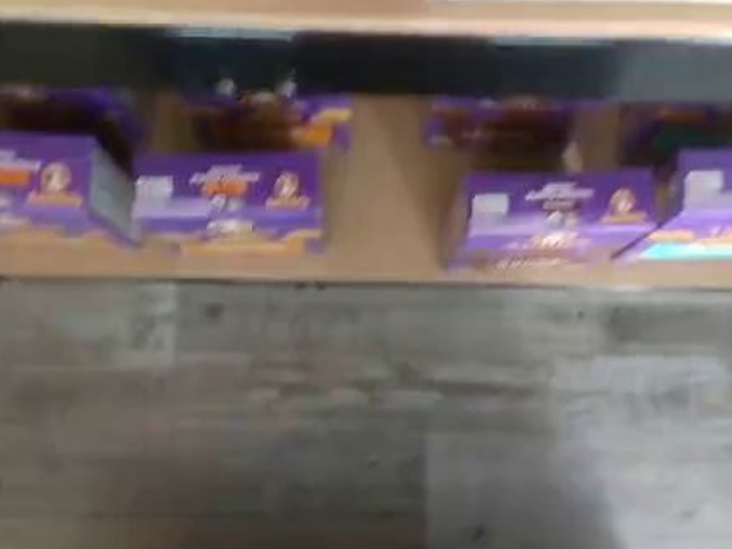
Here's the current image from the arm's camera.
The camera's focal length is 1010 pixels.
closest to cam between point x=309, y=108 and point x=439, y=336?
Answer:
Point x=309, y=108.
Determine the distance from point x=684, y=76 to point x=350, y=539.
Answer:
73.5cm.
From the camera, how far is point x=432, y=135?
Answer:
92.2cm.
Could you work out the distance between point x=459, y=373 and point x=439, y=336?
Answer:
4.1cm.
